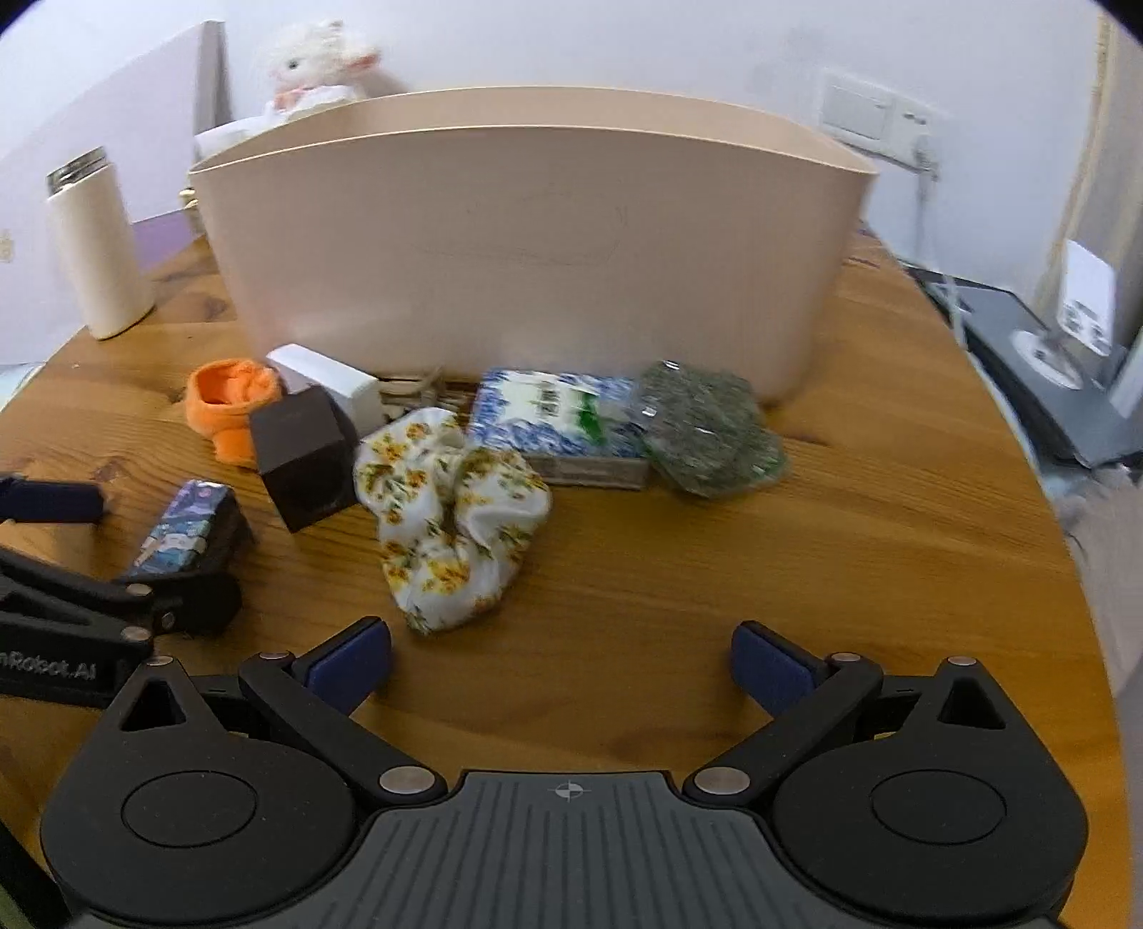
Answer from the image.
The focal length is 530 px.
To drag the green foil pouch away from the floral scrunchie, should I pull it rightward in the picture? yes
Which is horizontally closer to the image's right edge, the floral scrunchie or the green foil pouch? the green foil pouch
